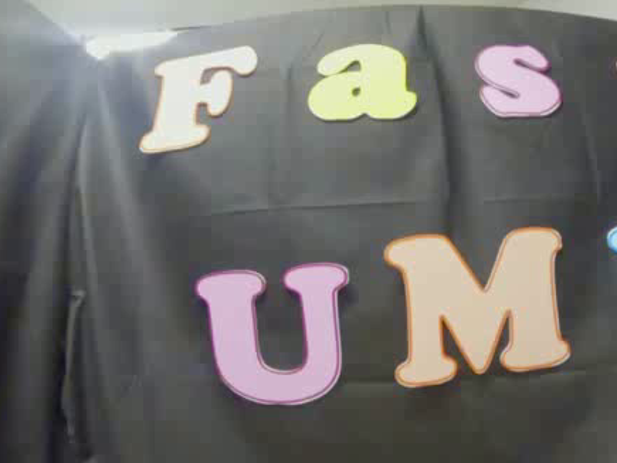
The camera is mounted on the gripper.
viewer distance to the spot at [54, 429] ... 71.6 cm
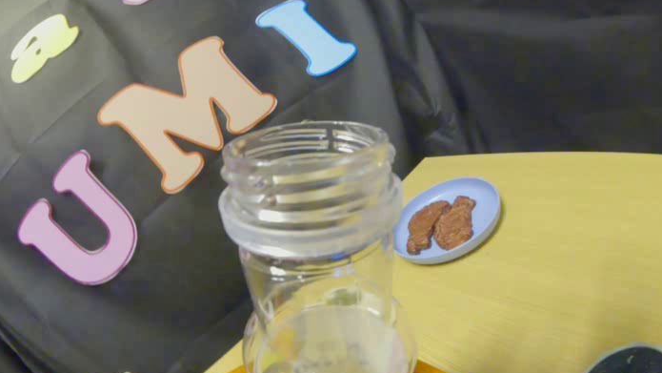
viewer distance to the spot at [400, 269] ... 43.3 cm
